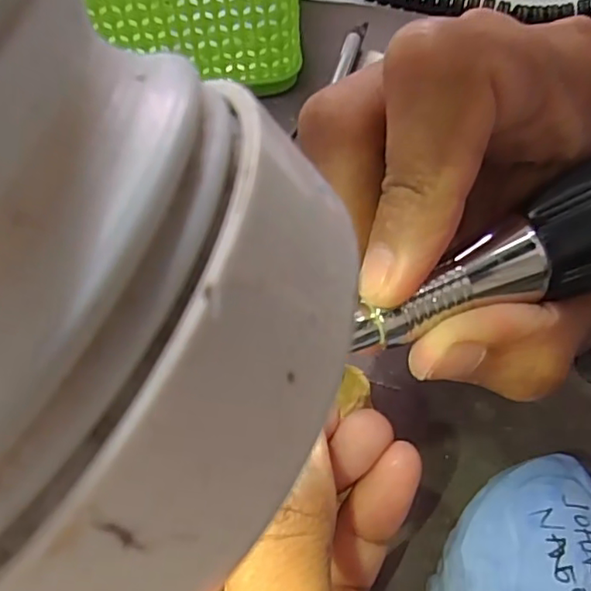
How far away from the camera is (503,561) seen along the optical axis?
0.128m

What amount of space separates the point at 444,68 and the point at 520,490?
99 mm

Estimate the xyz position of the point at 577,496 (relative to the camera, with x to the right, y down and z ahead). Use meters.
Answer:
(0.070, 0.050, 0.138)

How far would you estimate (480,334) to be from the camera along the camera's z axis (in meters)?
0.117

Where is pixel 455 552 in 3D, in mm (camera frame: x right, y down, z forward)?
(40, 64, 135)

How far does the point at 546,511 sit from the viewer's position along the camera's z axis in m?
0.133

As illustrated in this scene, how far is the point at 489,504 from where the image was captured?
5.47 inches

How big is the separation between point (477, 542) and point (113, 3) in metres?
0.250

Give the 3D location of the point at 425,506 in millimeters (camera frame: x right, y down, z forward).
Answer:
(39, 64, 165)

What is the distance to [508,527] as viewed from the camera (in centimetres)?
13.2

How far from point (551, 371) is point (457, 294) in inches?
0.99

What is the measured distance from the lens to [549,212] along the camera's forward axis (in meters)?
0.122

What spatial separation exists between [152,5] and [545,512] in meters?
0.246

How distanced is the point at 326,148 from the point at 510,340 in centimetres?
5.3

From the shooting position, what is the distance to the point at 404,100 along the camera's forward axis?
0.107 meters

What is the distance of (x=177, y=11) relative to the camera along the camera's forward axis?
26.6cm

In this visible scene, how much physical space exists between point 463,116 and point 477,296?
3.6 cm

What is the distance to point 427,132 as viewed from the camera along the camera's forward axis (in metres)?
0.106
